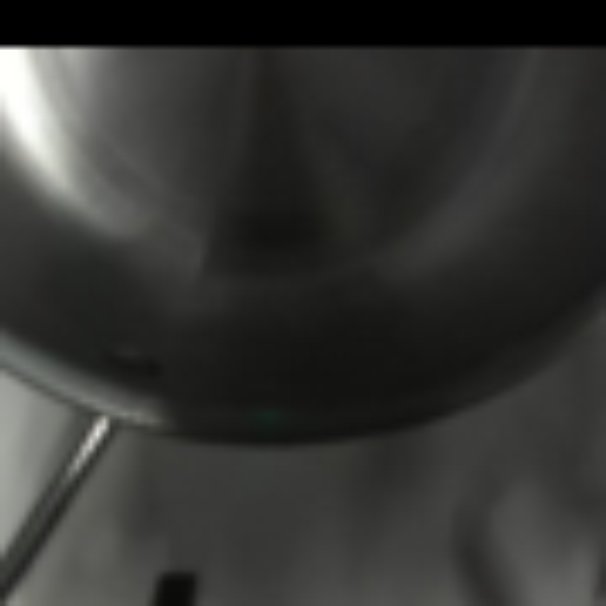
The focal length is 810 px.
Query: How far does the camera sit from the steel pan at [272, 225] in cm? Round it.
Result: About 15 cm.
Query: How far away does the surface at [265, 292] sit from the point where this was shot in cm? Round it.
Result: Around 15 cm.
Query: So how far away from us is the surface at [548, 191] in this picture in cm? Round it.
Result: Maybe 15 cm.
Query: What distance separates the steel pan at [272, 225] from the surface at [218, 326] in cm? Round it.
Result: Straight line: 2 cm.
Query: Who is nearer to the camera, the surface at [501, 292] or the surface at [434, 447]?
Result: The closer one is the surface at [501, 292].
